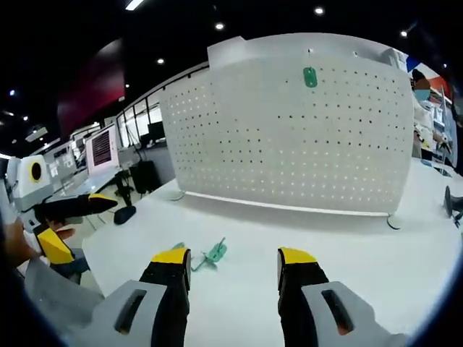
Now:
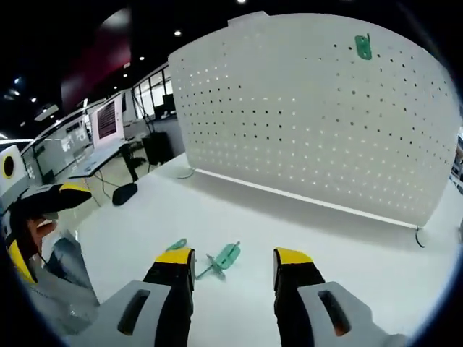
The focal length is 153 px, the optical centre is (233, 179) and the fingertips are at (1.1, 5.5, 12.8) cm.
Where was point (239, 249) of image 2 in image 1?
[225, 245]
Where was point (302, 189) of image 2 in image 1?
[282, 199]
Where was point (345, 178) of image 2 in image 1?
[316, 185]
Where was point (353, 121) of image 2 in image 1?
[316, 139]
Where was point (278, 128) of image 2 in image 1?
[255, 152]
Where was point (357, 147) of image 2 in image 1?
[323, 159]
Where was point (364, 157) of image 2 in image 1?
[330, 165]
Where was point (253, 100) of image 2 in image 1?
[232, 132]
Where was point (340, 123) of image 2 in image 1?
[306, 143]
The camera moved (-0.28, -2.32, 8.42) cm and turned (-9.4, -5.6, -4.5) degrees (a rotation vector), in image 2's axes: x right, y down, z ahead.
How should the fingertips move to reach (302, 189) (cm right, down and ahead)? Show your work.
In image 1: (282, 199)
Lens distortion: too large to triangulate
Estimated depth ~ 29.6 cm
Right of the camera ~ 14.1 cm
Down from the camera ~ 2.1 cm
From the fingertips = (right, down, depth) - fingertips = (14.1, 2.1, 29.6) - (1.1, 5.5, 12.8) = (13.0, -3.4, 16.8) cm
Between the fingers? no
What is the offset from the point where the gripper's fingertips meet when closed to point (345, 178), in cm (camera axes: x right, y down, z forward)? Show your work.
In image 1: (316, 185)
Lens distortion: too large to triangulate
Estimated depth ~ 22.9 cm
Right of the camera ~ 20.6 cm
Down from the camera ~ 0.0 cm
From the fingertips = (right, down, depth) - fingertips = (20.6, 0.0, 22.9) - (1.1, 5.5, 12.8) = (19.5, -5.5, 10.1) cm
Between the fingers? no
